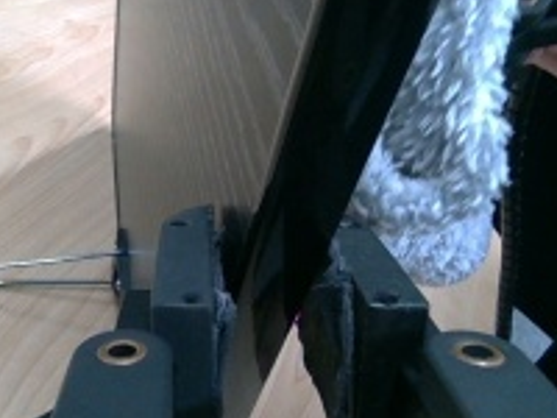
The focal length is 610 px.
**Question:** Where along the depth axis is the surface at (65, 333), counting from the camera, in metres?
**Answer:** About 0.291 m

**Question:** dist the surface at (23, 204) to the surface at (277, 129), in metres?
**Answer:** About 0.293 m

**Question:** is the surface at (182, 321) more distant from the lens than the surface at (23, 204)
Return a boolean.
**Answer:** False

**Question:** What's the camera's distance to the surface at (277, 129), in metres?
**Answer:** About 0.077 m

